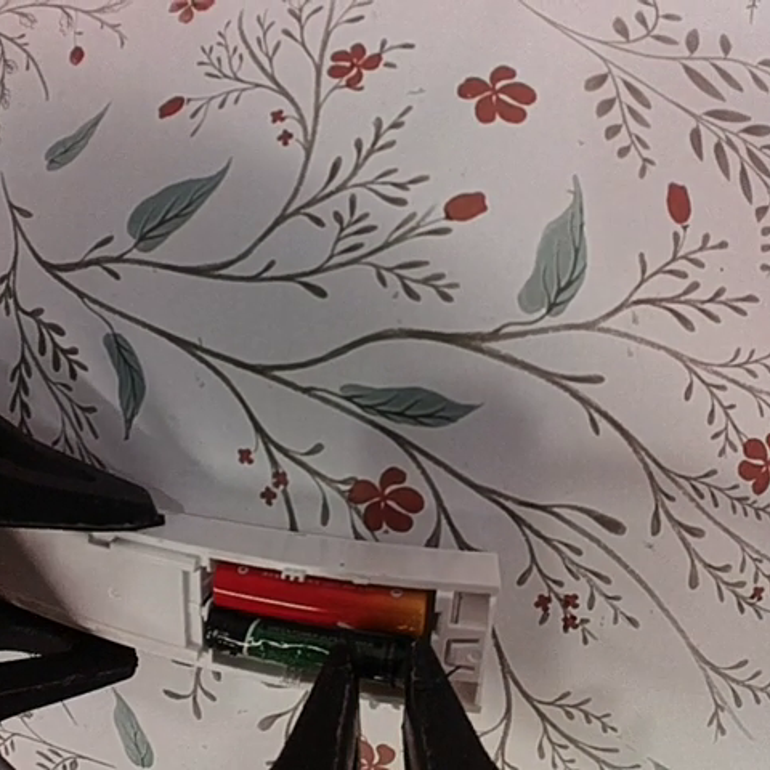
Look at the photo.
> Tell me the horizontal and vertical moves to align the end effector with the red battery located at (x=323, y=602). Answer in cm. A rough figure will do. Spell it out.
One centimetre left; one centimetre up.
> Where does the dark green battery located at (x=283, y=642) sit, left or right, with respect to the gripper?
Left.
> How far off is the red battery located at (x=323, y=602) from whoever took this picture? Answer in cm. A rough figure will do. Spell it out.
Ten centimetres.
